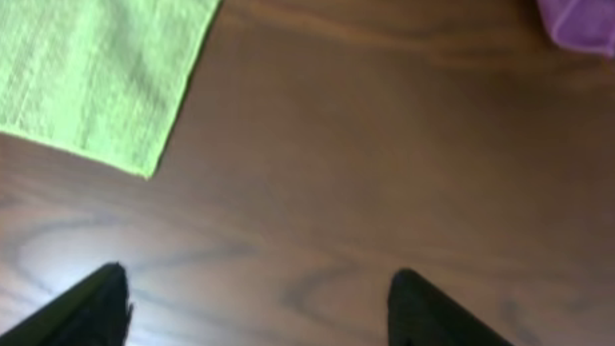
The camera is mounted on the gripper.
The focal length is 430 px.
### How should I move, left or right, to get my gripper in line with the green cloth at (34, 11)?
From the hand's current position, the green cloth at (34, 11) is to the left.

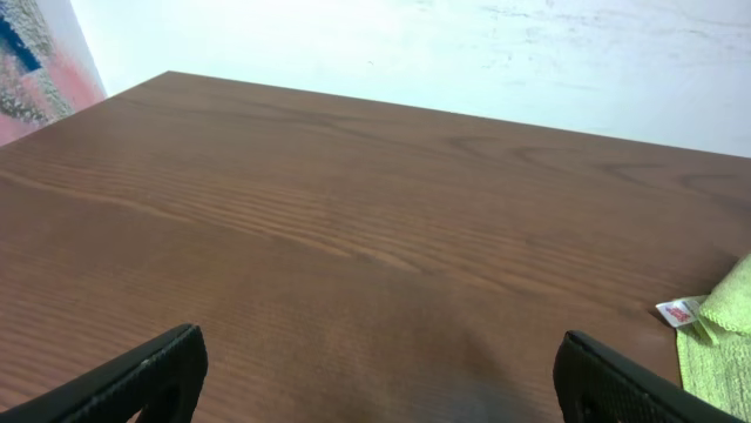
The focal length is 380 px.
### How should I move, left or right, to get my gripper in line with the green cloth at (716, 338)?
From the hand's current position, the green cloth at (716, 338) is to the right.

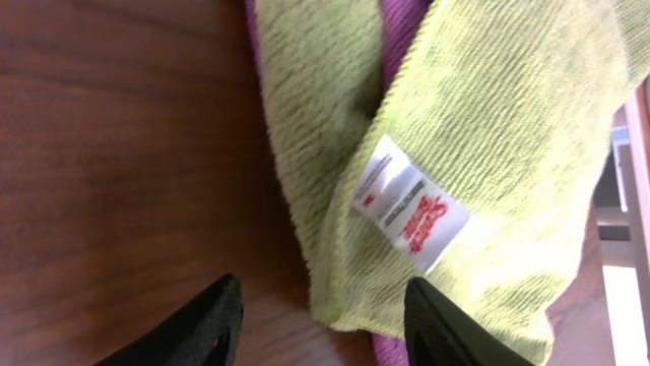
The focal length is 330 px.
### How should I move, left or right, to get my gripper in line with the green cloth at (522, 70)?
From the hand's current position, the green cloth at (522, 70) is to the right.

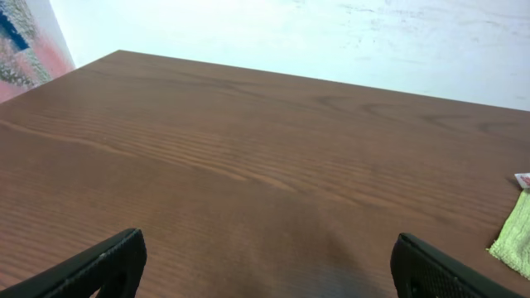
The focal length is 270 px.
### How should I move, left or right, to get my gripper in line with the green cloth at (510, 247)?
From the hand's current position, the green cloth at (510, 247) is to the right.

